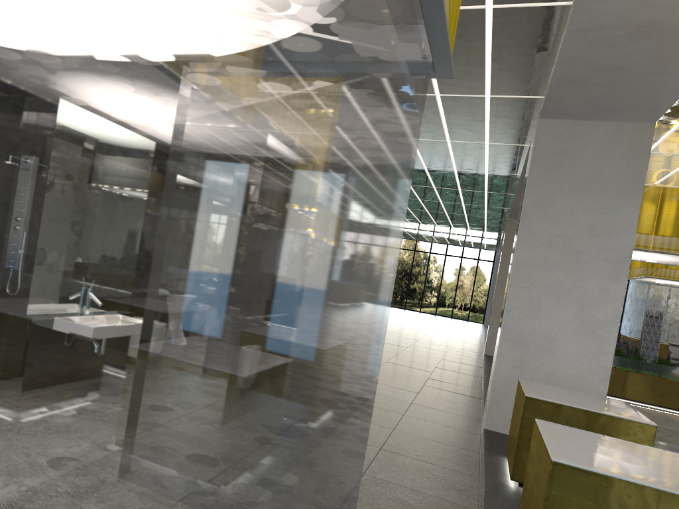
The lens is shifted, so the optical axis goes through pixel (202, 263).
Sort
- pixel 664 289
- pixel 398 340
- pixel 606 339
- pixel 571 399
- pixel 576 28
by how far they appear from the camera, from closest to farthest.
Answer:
1. pixel 576 28
2. pixel 571 399
3. pixel 606 339
4. pixel 398 340
5. pixel 664 289

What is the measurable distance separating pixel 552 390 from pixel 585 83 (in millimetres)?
4220

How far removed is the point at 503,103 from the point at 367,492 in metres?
8.21

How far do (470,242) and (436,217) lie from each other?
14.0 m

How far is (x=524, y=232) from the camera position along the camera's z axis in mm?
9591

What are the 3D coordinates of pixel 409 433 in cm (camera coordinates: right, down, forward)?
(315, 259, 862)

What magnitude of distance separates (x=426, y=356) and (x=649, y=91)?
11885 millimetres

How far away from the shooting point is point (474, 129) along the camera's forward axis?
12706 millimetres

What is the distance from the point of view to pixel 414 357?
17560 mm

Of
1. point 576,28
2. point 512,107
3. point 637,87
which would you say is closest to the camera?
point 576,28

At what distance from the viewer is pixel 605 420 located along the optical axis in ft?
21.2

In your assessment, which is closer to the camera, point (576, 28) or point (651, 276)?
point (576, 28)

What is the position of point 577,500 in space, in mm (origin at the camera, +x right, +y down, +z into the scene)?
(2696, 1709, 4069)

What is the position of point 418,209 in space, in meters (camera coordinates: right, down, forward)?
(10.66, -2.63, 27.89)

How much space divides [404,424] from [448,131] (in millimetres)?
7449

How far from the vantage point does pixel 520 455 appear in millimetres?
6812

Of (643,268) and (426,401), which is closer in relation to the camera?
(426,401)

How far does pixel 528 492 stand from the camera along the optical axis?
511 cm

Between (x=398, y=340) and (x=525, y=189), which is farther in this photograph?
(x=398, y=340)

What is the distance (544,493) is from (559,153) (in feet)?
23.5

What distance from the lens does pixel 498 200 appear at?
21.4 metres

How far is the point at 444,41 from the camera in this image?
3710 millimetres

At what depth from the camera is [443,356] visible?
62.3 feet
